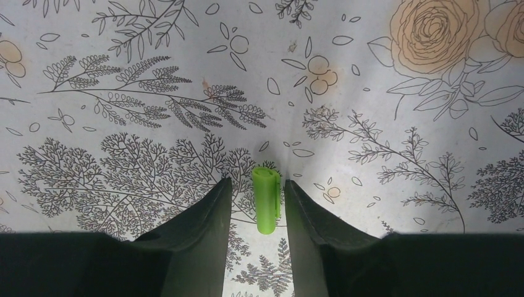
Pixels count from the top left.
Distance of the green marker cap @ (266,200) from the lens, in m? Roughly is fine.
0.15 m
